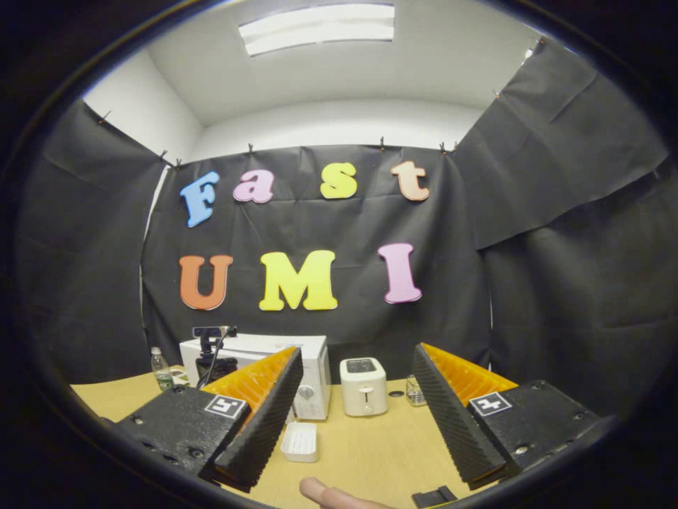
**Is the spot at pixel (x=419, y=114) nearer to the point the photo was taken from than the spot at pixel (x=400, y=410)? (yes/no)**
no

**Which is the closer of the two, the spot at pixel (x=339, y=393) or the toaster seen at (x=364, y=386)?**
toaster seen at (x=364, y=386)

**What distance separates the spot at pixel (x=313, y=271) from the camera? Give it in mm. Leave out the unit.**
1023

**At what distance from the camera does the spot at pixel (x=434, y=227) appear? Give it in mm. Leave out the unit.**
1035

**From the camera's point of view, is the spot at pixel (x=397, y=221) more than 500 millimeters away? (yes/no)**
yes

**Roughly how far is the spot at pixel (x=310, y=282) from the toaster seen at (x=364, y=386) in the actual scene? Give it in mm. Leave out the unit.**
578

